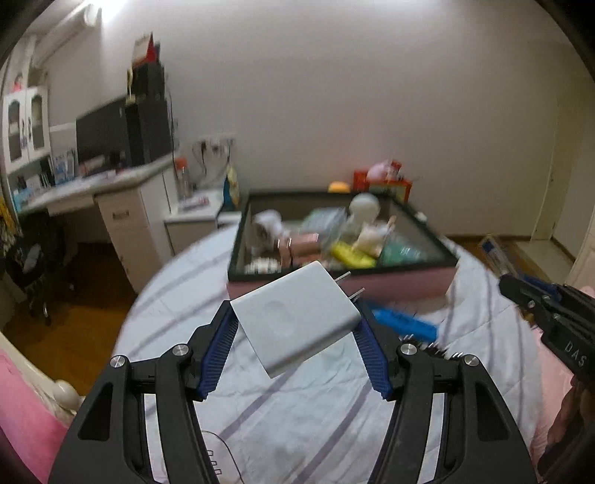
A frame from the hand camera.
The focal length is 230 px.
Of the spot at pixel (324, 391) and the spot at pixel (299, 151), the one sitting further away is the spot at pixel (299, 151).
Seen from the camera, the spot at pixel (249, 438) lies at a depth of 127 mm.
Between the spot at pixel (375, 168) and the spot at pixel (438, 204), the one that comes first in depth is the spot at pixel (375, 168).
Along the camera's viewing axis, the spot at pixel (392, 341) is 79 mm out.
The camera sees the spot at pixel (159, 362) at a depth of 65 mm.
